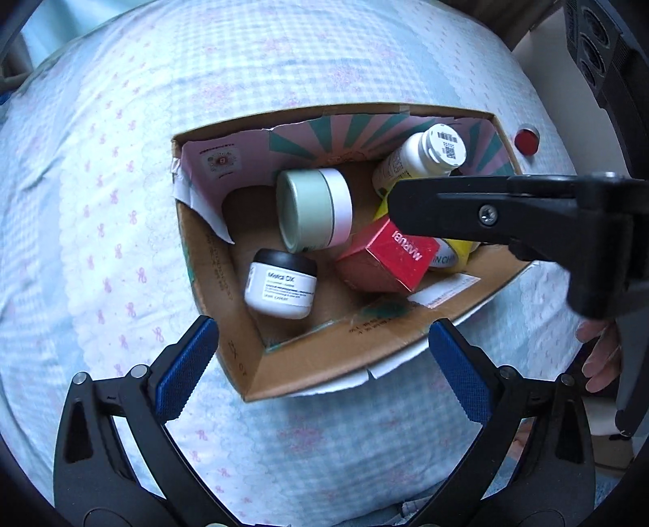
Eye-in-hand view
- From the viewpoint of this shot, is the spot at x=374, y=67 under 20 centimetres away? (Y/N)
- N
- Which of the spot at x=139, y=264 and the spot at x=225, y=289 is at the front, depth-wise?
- the spot at x=225, y=289
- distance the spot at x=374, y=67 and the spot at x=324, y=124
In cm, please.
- approximately 20.9 centimetres
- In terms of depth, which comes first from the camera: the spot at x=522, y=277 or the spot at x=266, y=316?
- the spot at x=266, y=316
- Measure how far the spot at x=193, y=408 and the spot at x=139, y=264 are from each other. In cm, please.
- approximately 14.9 centimetres
